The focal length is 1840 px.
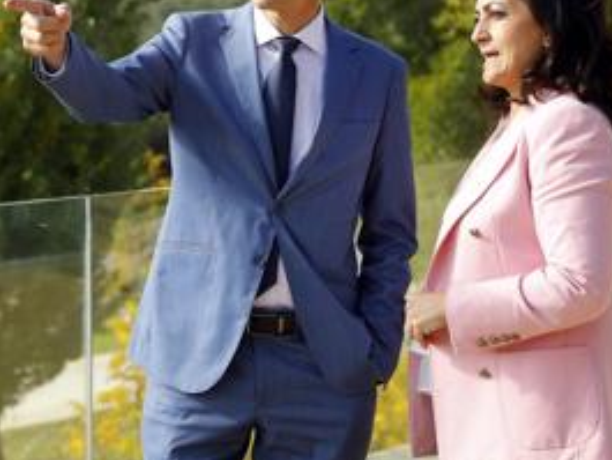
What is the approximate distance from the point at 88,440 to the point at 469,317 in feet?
5.67

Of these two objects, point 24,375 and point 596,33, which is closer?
point 596,33

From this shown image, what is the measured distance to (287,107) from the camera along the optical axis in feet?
10.3

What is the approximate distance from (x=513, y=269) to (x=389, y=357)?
0.27m

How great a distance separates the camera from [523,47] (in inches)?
126

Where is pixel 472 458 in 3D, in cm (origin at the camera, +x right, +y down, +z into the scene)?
(29, 39, 323)

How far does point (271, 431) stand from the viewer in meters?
3.10

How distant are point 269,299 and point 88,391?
5.29 ft

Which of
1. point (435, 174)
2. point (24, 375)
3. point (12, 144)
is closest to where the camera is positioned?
point (24, 375)

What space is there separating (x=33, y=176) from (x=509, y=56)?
8279 mm

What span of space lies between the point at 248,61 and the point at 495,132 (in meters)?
0.50

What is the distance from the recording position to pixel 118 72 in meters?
3.07

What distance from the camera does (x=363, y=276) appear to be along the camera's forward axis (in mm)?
3226

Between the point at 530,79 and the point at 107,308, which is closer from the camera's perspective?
the point at 530,79

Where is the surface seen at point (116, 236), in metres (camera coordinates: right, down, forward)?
(-0.48, 0.02, 4.62)

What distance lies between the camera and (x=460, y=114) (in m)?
24.8

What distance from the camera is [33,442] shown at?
4.52 meters

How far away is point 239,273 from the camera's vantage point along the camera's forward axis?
3.07 meters

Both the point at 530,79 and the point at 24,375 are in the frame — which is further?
the point at 24,375

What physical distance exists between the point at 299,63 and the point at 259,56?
0.07m

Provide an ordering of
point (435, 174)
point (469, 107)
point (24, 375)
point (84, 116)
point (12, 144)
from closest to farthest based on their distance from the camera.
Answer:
point (84, 116) < point (24, 375) < point (435, 174) < point (12, 144) < point (469, 107)

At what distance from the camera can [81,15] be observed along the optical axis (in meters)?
11.6

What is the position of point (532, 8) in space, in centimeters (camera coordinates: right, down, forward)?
(39, -38, 318)
